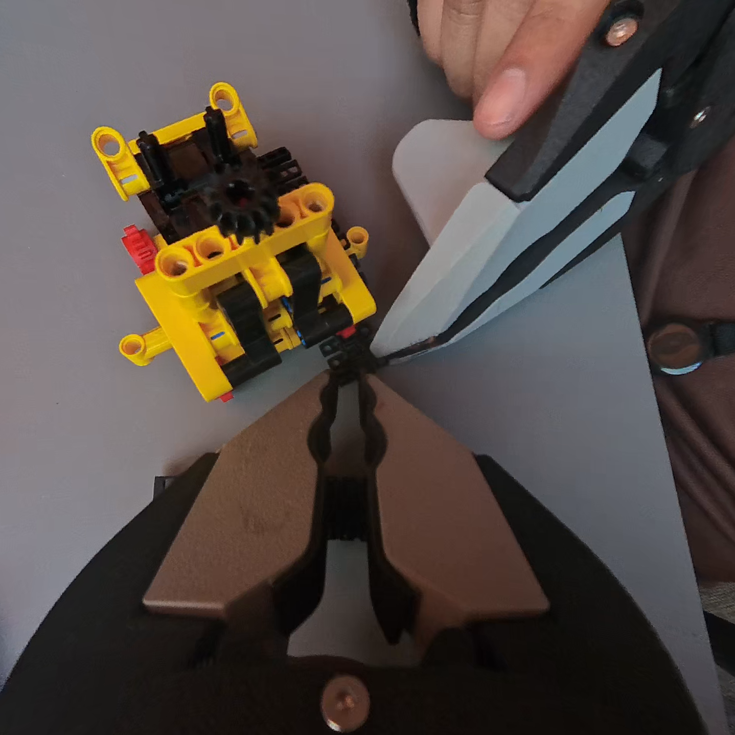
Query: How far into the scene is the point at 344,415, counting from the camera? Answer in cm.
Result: 15.4 centimetres
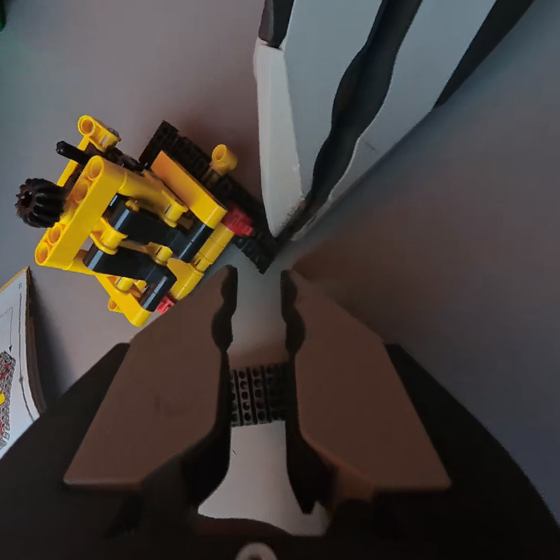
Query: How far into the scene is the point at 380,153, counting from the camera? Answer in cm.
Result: 13.2 centimetres
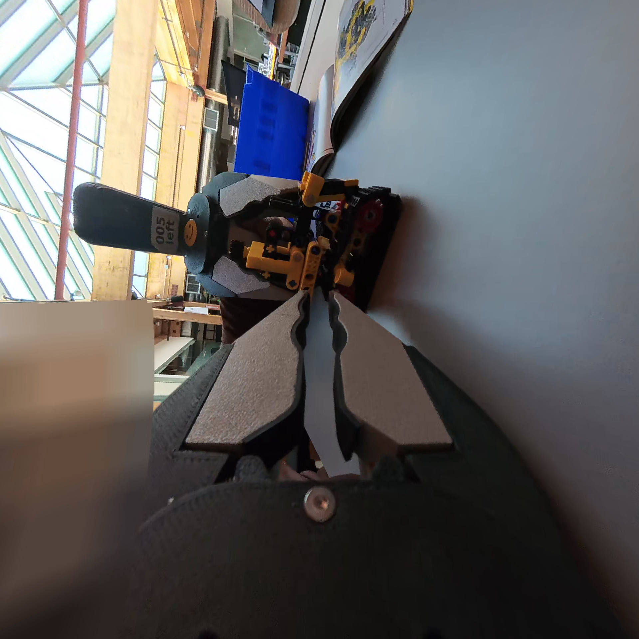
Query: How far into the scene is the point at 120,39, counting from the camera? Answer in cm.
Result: 431.0 centimetres
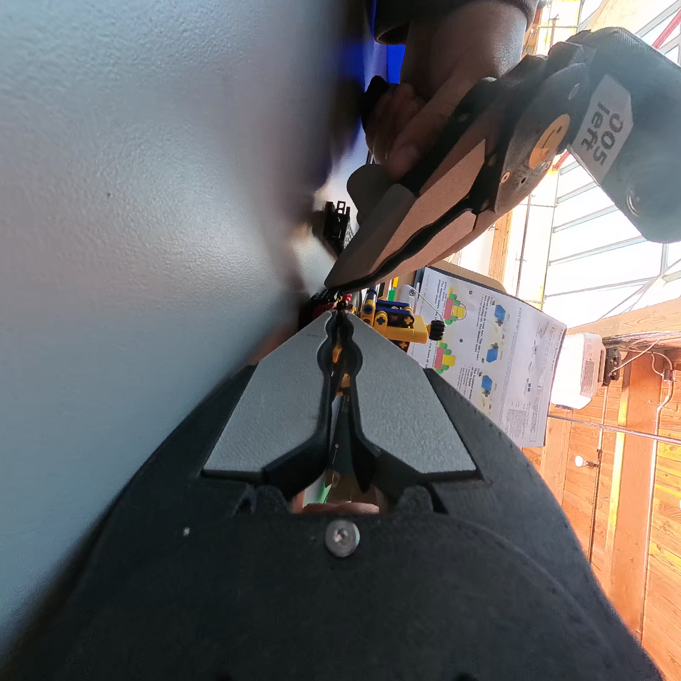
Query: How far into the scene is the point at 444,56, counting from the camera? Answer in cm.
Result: 16.1 centimetres
